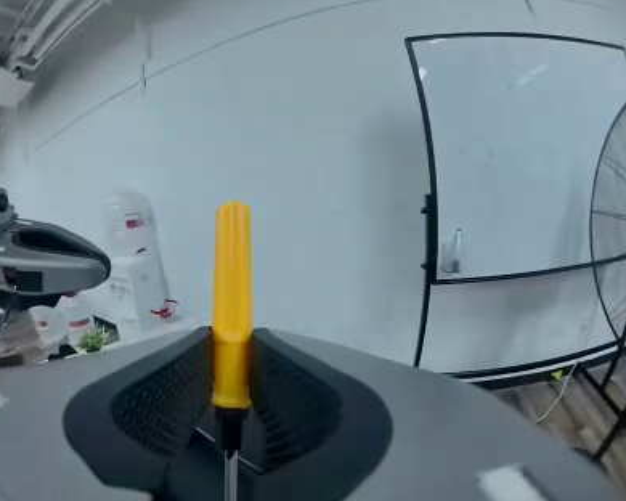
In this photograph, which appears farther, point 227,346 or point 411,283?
point 411,283

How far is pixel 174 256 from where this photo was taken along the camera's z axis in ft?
4.795

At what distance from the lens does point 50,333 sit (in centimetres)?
136.9

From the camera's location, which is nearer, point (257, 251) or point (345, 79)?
point (345, 79)

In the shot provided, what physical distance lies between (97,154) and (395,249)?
2295mm

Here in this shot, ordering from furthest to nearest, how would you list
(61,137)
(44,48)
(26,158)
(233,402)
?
(26,158) → (61,137) → (44,48) → (233,402)

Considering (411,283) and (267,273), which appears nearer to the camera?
(411,283)

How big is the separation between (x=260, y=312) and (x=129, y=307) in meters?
0.898

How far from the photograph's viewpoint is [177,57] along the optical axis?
1088 millimetres

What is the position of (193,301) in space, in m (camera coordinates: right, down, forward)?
(-0.797, 0.372, 1.524)

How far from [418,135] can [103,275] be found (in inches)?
48.40

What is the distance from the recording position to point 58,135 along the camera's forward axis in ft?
4.599

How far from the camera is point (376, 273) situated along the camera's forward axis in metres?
1.241

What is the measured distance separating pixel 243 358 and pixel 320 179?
1.142 m

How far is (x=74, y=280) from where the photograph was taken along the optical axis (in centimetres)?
13.0

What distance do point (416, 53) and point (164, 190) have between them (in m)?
1.543

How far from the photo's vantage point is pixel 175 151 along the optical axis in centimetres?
126.3

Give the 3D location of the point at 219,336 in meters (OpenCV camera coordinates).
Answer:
(-0.041, 0.041, 0.104)

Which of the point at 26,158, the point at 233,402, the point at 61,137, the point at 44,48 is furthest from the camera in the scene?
the point at 26,158

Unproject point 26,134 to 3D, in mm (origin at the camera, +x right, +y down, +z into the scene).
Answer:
(-3717, -1477, 1509)

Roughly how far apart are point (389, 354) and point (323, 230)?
2.489 feet

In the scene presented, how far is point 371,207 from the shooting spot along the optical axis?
1166mm

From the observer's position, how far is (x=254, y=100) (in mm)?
1113
